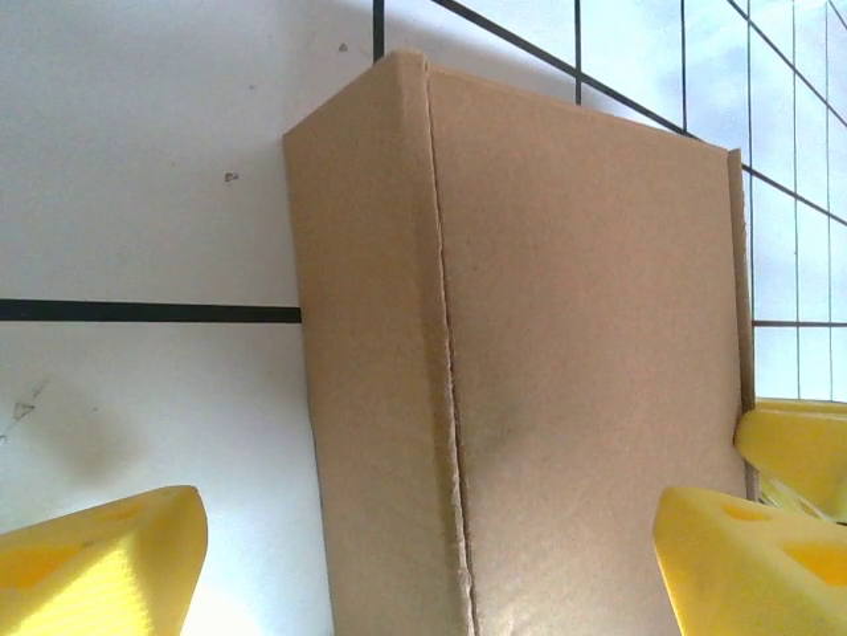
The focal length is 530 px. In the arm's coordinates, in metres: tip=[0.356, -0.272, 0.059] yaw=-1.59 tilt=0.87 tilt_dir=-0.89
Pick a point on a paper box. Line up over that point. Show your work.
Paper box: at (582, 333)
Spot straight below the gripper: (392, 499)
Error right in the image ~ 0.048 m
Error up in the image ~ 0.033 m
Image right, in the arm's axes = (cos(yaw), sin(yaw)) = (cos(-1.59), sin(-1.59)) = (-0.019, -1.000)
Image up, in the arm's axes = (-sin(yaw), cos(yaw)) = (1.000, -0.019)
Move = error right * image right + error up * image up = 0.048 * (-0.019, -1.000) + 0.033 * (1.000, -0.019) = (0.032, -0.049) m
New position = tip + move = (0.356, -0.272) + (0.032, -0.049) = (0.388, -0.321) m
Length of the move = sqrt(0.032**2 + (-0.049)**2) = 0.059 m
Lined up already (within 0.02 m)? 0.059 >= 0.02, so no
